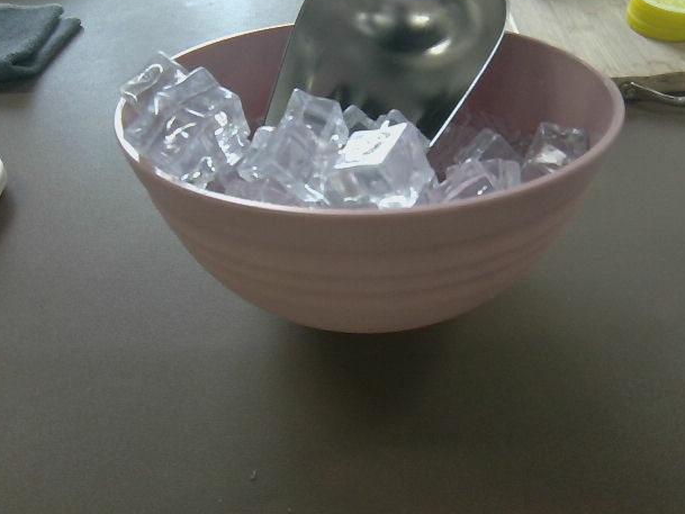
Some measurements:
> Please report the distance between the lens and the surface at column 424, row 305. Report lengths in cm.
17.7
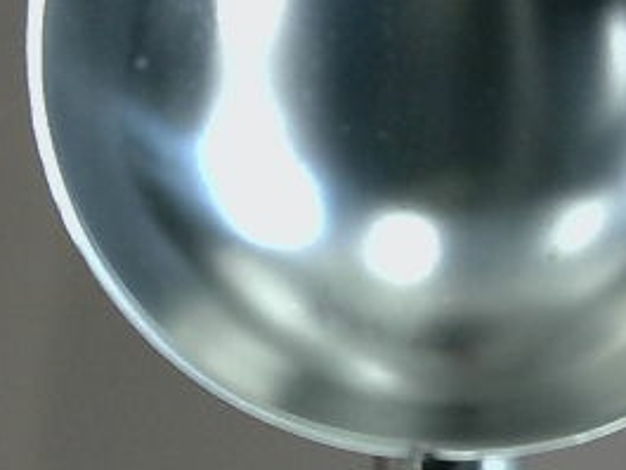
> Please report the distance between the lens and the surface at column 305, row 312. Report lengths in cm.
14.1
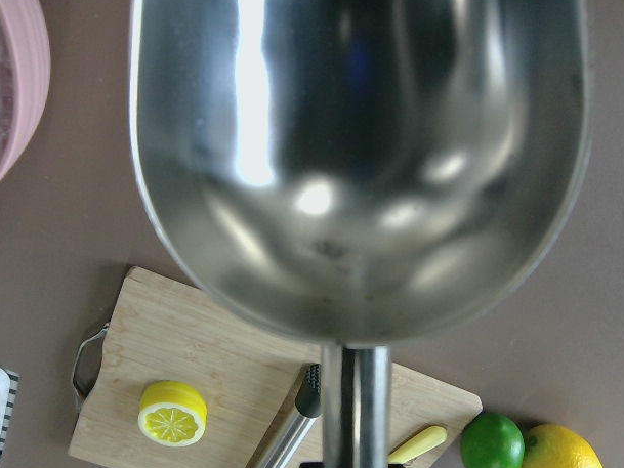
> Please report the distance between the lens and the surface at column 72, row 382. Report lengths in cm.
43.7
